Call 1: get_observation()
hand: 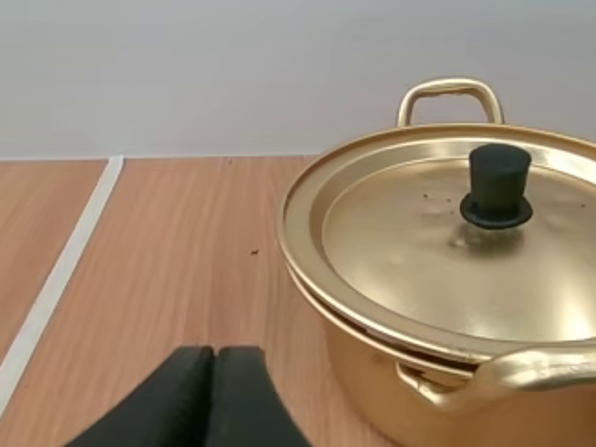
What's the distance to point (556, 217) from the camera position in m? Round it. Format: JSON {"result_m": 0.28}
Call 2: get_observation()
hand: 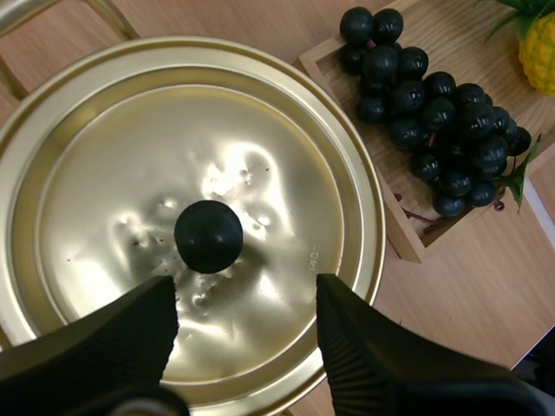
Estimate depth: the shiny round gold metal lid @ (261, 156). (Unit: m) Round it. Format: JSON {"result_m": 0.15}
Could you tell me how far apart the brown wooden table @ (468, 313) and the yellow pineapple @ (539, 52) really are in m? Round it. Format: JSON {"result_m": 0.20}
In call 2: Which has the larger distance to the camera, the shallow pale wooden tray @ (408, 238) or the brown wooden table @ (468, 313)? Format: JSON {"result": "brown wooden table"}
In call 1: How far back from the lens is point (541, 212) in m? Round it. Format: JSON {"result_m": 0.28}
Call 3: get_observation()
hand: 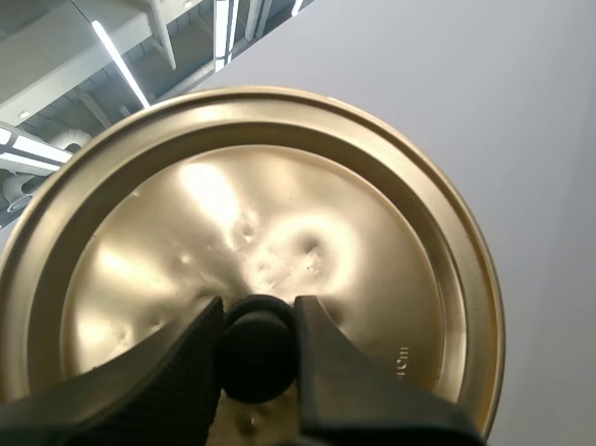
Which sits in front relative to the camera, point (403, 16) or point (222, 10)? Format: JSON {"result": "point (403, 16)"}
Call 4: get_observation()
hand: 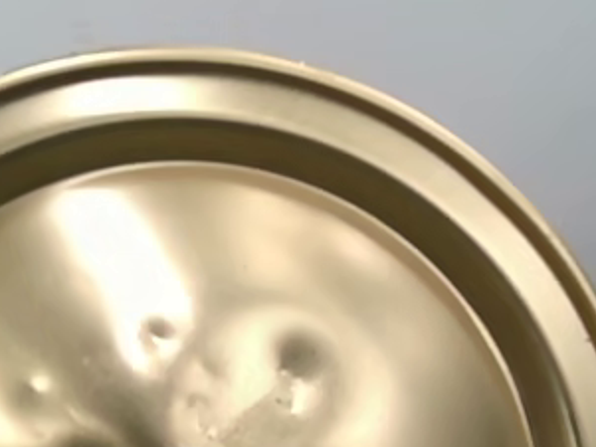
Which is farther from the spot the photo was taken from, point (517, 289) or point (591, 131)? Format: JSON {"result": "point (591, 131)"}
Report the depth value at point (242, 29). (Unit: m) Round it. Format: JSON {"result_m": 0.41}
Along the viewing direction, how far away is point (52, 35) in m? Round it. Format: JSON {"result_m": 0.39}
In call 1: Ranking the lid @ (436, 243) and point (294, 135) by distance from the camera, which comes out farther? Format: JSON {"result": "point (294, 135)"}
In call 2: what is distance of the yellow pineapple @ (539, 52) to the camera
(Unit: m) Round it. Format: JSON {"result_m": 0.24}
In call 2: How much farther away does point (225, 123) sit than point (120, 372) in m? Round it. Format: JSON {"result_m": 0.07}
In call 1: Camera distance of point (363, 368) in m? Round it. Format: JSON {"result_m": 0.26}
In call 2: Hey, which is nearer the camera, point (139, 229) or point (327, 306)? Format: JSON {"result": "point (327, 306)"}
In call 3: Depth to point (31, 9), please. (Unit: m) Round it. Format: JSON {"result_m": 2.06}
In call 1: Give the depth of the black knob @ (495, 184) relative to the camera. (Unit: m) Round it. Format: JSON {"result_m": 0.26}
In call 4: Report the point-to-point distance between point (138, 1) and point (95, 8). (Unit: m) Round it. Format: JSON {"result_m": 0.02}
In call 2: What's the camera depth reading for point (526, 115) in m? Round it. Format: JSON {"result_m": 0.28}
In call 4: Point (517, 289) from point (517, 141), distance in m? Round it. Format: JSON {"result_m": 0.33}
